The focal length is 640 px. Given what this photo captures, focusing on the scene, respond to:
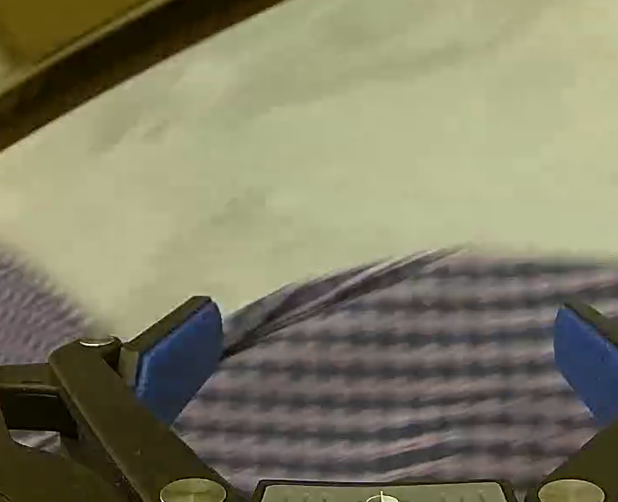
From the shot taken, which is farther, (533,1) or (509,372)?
(533,1)

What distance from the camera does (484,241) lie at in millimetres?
224

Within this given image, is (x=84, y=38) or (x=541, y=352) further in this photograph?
(x=84, y=38)

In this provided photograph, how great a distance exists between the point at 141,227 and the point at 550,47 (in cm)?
21.2

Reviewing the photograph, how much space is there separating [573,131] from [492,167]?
0.121 ft

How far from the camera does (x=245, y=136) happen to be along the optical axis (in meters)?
0.32

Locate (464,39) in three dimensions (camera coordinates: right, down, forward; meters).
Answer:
(0.076, -0.104, 0.297)

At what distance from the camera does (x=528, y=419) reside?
17.7cm

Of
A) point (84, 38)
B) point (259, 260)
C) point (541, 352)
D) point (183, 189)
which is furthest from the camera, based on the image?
point (84, 38)

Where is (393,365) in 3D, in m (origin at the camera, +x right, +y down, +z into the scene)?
(0.027, 0.038, 0.207)

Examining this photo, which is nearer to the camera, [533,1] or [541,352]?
[541,352]

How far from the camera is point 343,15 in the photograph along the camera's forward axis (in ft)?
1.16

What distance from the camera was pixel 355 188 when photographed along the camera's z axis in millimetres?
265

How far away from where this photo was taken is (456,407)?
19.0 cm

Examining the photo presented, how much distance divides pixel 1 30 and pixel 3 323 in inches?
41.53

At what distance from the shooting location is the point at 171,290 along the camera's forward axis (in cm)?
26.9

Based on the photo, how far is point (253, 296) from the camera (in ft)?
0.82

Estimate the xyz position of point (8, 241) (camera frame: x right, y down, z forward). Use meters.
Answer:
(-0.174, -0.001, 0.341)

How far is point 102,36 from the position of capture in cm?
127.5

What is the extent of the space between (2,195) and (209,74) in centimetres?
15.6

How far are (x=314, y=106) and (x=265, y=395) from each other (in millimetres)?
154

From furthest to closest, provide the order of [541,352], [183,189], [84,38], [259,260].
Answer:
[84,38] → [183,189] → [259,260] → [541,352]

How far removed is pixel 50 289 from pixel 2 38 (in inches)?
41.47
